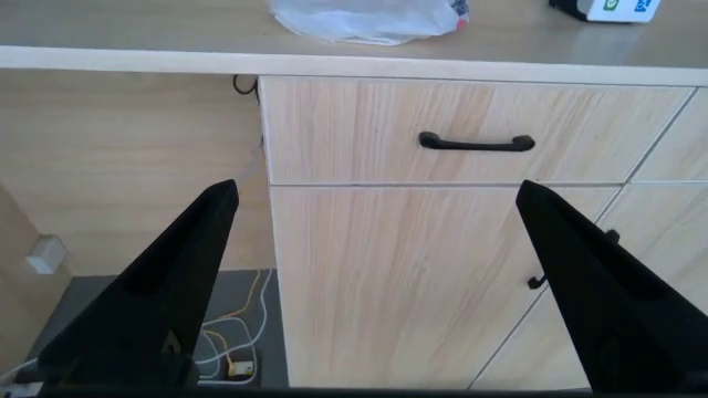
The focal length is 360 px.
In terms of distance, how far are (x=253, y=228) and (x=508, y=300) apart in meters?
0.767

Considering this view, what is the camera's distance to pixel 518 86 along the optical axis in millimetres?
362

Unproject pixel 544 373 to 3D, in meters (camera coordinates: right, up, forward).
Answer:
(0.489, -0.433, 0.924)

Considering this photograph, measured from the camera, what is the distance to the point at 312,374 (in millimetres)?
773

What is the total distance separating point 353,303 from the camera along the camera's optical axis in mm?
597

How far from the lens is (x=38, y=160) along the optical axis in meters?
0.895

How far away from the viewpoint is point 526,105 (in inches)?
14.83

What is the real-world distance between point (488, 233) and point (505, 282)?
14.2 cm

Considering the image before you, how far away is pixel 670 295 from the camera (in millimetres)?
80

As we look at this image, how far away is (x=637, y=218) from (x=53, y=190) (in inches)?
50.33

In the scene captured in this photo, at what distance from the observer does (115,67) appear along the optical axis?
0.306 metres

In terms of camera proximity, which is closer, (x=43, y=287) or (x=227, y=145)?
(x=227, y=145)

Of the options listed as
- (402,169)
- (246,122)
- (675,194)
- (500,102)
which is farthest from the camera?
(246,122)

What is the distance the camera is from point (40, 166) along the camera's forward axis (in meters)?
0.907

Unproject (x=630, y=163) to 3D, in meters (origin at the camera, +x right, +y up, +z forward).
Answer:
(0.337, 0.049, 0.441)

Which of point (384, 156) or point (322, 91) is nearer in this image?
point (322, 91)

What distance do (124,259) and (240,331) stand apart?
448 millimetres

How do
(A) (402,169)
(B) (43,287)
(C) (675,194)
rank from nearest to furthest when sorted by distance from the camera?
(A) (402,169), (C) (675,194), (B) (43,287)

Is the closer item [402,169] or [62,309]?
[402,169]

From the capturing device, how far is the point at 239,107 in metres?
0.864

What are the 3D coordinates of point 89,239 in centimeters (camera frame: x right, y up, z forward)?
(-79.4, -10.8, 109.0)

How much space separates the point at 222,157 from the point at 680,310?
0.975 meters

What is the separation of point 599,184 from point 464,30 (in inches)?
10.27
